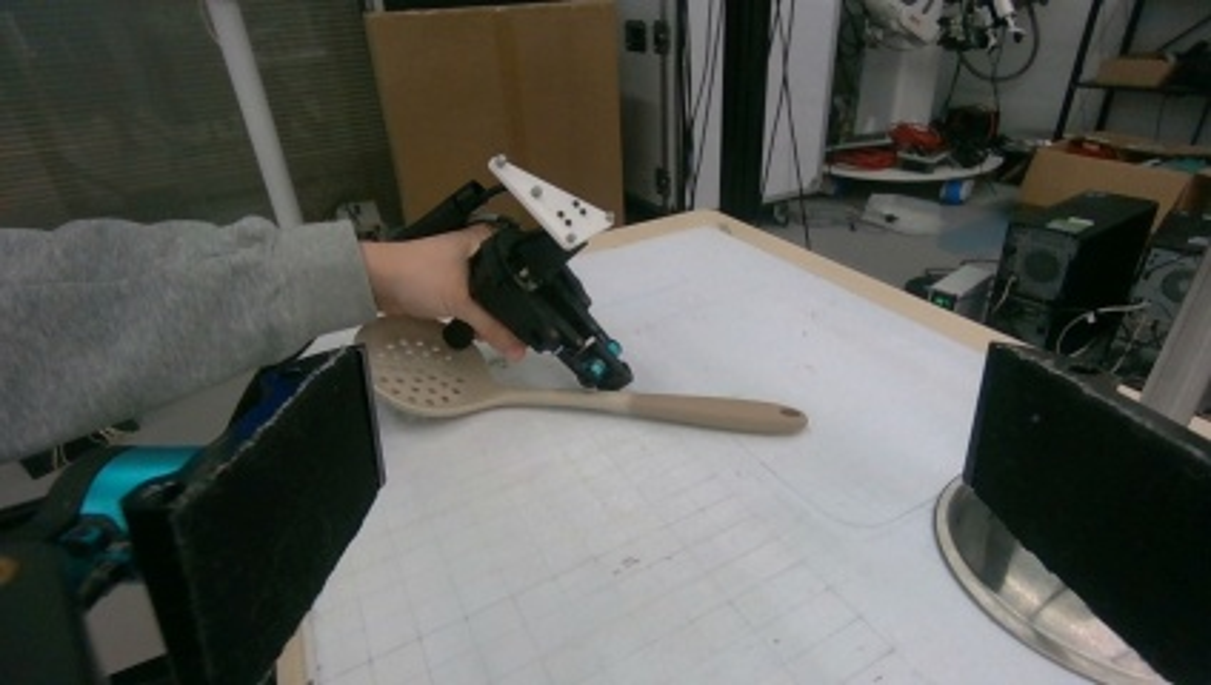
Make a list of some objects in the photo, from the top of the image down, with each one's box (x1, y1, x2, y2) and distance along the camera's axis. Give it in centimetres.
1. large brown cardboard panel: [366, 0, 623, 223], 191.5 cm
2. open cardboard box: [1094, 54, 1177, 88], 262.5 cm
3. open cardboard box: [1020, 140, 1211, 228], 233.0 cm
4. black computer tower: [985, 191, 1157, 354], 146.5 cm
5. black computer tower: [1111, 211, 1211, 388], 141.5 cm
6. round metal plate: [934, 480, 1165, 685], 30.4 cm

